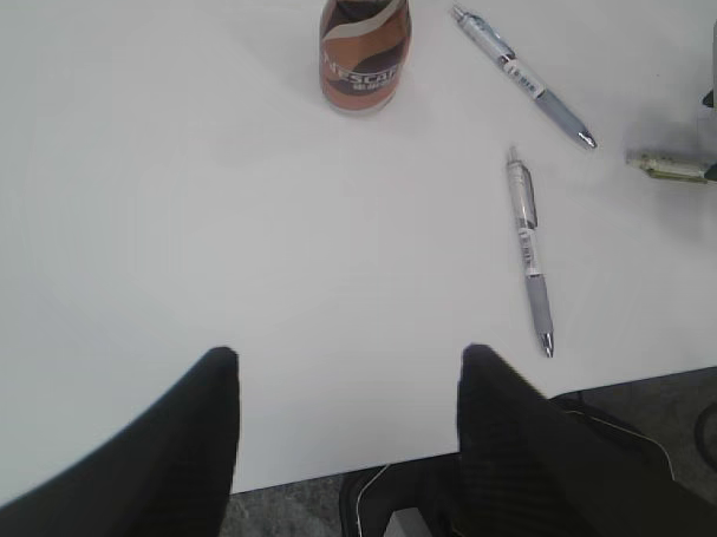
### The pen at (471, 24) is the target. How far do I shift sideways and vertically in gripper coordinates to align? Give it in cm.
right 9.5 / up 6.3

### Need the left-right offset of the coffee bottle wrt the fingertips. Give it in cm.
right 1.1

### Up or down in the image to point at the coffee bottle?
up

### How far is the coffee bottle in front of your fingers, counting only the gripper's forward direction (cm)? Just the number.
24.4

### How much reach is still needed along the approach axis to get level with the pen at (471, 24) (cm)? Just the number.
36.8

